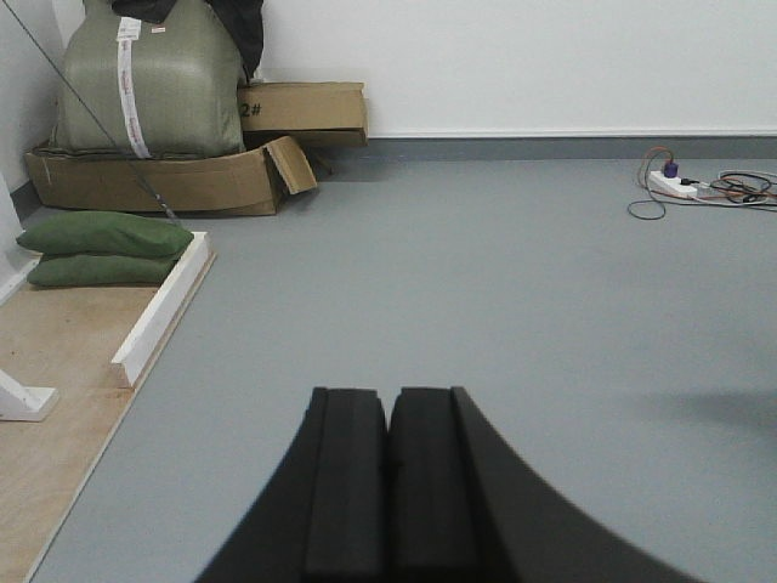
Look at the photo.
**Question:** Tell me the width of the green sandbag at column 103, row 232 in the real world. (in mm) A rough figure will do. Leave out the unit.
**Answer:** 128

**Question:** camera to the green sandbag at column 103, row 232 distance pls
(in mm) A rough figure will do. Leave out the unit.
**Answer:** 1778

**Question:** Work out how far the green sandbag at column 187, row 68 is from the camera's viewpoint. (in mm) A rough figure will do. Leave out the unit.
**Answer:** 2071

